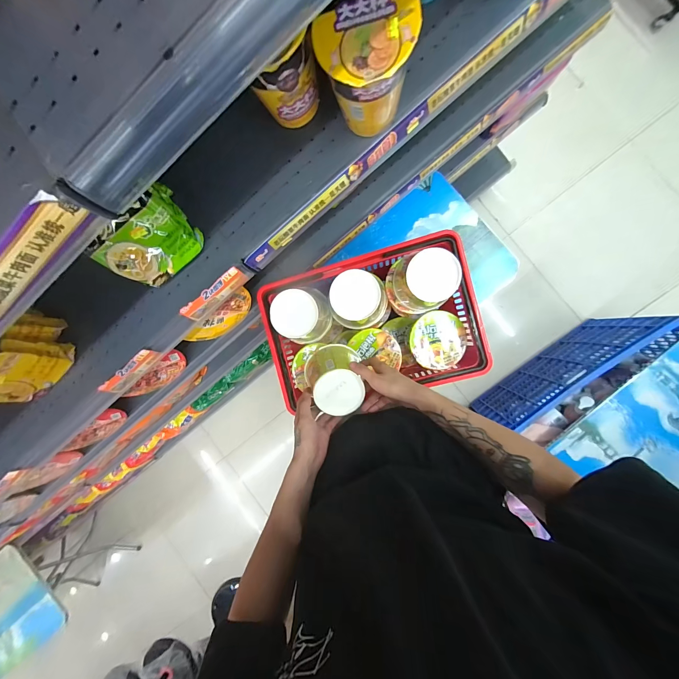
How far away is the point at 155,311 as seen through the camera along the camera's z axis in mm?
532

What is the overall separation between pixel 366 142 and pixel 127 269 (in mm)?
432

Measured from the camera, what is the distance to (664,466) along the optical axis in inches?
33.01

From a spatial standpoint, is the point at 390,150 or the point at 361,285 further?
the point at 361,285

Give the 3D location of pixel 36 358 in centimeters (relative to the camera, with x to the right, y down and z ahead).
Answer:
(-52.4, 3.3, 49.6)

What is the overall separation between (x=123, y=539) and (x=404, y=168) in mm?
2201

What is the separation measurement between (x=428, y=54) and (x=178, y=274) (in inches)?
20.82

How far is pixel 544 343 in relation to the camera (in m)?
1.227

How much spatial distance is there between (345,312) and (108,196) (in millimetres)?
415

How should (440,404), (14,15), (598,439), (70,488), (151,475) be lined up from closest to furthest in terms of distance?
1. (14,15)
2. (440,404)
3. (598,439)
4. (70,488)
5. (151,475)

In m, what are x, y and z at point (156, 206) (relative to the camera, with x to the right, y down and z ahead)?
(-0.268, -0.195, 0.419)

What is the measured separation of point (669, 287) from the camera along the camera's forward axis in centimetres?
116.8

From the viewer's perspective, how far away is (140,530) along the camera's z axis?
5.230 feet

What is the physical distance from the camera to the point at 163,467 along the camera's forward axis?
1.534 metres

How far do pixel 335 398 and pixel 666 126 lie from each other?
1.748 metres

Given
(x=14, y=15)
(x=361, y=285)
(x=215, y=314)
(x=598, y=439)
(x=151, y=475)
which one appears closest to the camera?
(x=14, y=15)

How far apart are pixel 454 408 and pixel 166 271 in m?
0.520

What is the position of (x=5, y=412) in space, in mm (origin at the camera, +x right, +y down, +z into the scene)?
(-678, 148, 582)

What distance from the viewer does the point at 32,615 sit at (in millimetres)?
1101

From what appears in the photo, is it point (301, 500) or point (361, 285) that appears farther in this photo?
point (361, 285)

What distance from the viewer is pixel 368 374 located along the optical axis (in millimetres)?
540

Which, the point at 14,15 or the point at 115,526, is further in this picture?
the point at 115,526

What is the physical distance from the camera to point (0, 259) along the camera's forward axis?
229 millimetres
